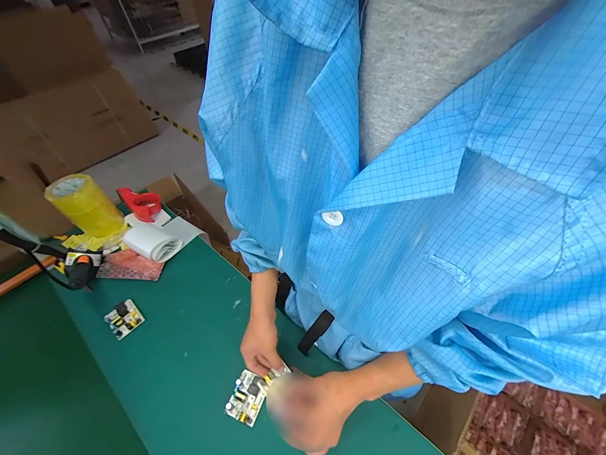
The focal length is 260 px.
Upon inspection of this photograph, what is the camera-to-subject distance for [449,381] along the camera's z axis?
318 mm

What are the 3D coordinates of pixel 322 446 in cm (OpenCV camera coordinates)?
(3.2, 35.3, 41.7)

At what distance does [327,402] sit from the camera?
0.43 m

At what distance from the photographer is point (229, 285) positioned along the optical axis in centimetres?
70.0

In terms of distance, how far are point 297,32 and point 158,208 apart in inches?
32.94

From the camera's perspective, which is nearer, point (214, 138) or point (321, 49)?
point (321, 49)

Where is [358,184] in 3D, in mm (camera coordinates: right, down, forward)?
(41, -32, 191)

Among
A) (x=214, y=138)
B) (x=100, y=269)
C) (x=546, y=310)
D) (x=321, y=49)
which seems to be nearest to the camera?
(x=321, y=49)

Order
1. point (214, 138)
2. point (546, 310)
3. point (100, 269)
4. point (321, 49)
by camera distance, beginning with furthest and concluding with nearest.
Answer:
point (100, 269) > point (214, 138) > point (546, 310) > point (321, 49)

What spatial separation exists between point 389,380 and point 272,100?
413mm

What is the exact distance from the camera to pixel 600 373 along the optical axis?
252mm

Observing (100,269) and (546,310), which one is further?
(100,269)

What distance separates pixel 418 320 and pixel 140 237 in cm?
71.4

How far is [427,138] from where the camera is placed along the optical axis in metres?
0.17

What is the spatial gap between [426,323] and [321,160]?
0.578ft

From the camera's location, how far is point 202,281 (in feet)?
2.32

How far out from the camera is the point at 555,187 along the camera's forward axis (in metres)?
0.14

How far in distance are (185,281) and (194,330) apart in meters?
0.14

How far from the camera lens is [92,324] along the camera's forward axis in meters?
0.62

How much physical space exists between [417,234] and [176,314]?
0.62 meters

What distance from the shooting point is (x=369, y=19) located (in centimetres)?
16.7

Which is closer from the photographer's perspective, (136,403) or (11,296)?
(136,403)

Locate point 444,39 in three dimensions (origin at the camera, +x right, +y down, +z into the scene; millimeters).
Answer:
(84, -111, 152)
